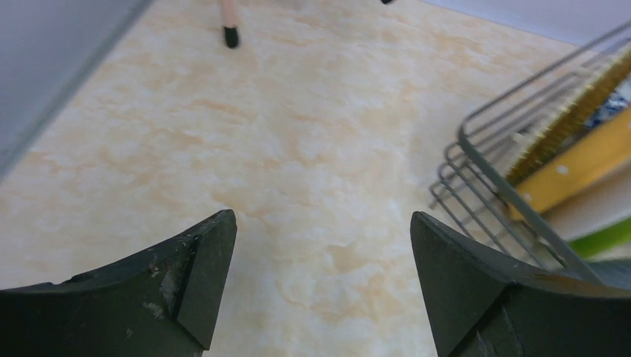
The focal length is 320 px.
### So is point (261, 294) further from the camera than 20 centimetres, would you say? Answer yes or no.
Yes.

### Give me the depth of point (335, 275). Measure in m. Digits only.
0.296

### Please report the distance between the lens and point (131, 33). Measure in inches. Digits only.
15.9

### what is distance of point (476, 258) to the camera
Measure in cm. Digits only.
8.9

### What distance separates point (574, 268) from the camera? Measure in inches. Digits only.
8.2

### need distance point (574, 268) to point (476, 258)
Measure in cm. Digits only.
17.5

